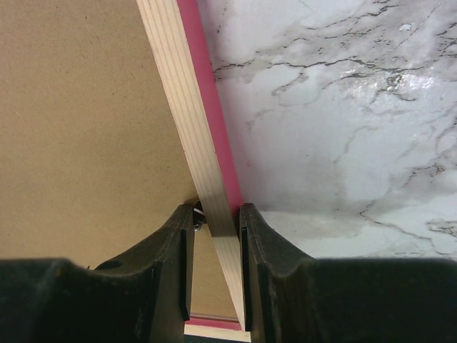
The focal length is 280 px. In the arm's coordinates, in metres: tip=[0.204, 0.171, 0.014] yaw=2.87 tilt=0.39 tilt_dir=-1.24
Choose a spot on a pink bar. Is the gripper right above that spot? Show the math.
Pink bar: pixel (219, 135)
Going straight down, the gripper lands at: (218, 210)
Gap right in the image ≈ 0.002 m
Gap up in the image ≈ 0.042 m
Image right, in the arm's axes = (cos(yaw), sin(yaw)) = (cos(2.87), sin(2.87)) = (-0.963, 0.268)
Image up, in the arm's axes = (-sin(yaw), cos(yaw)) = (-0.268, -0.963)
Move = gap right × image right + gap up × image up = 0.002 × (-0.963, 0.268) + 0.042 × (-0.268, -0.963) = (-0.013, -0.040) m
Target = tip + move = (0.204, 0.171) + (-0.013, -0.040) = (0.191, 0.131) m
Distance to move = √((-0.013)² + (-0.040)²) = 0.042 m
Lined up (within 0.02 m)? 0.042 ≥ 0.02, so no
